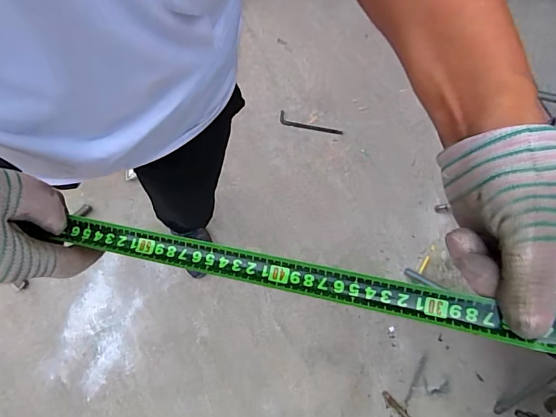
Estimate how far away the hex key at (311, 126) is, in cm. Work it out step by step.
Opposite edges: (279, 112), (343, 134)
Physical size ≈ 22.6 cm
Size in pixels = √((343 - 279)² + (134 - 112)²) = 68 px
Focal length ≈ 410 px
Depth = focal length × physical size / size in pixels = 410 × 22.6 / 68 = 136.3 cm
